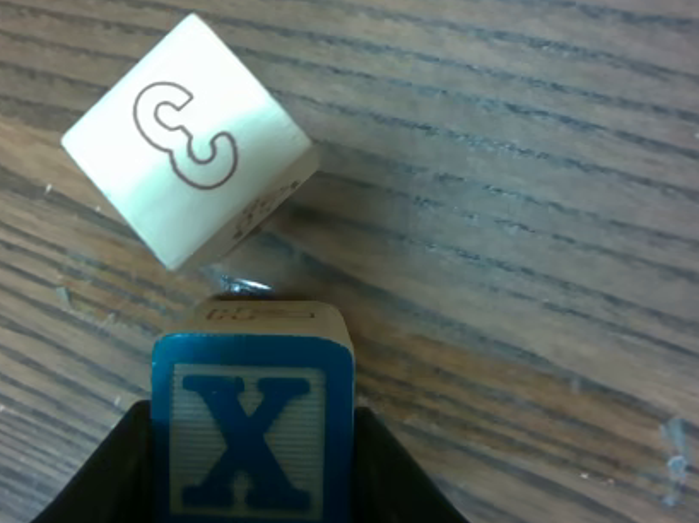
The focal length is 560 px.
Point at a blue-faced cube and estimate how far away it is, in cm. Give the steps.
Pixel: (253, 364)
Opposite edges: (152, 420), (352, 420)
Span in the image = 352 - 152 = 200 px
True span ≈ 3.0 cm
Distance = focal length * true span / span in the image = 560 * 3.0 / 200 = 8.4 cm
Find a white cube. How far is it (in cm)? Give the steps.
Pixel: (193, 151)
Opposite edges: (120, 213), (260, 85)
Span in the image = sqrt((260 - 120)^2 + (213 - 85)^2) = 190 px
True span ≈ 3.0 cm
Distance = focal length * true span / span in the image = 560 * 3.0 / 190 = 8.8 cm
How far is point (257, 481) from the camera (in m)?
0.081
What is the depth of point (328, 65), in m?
0.115
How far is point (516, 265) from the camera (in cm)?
11.0
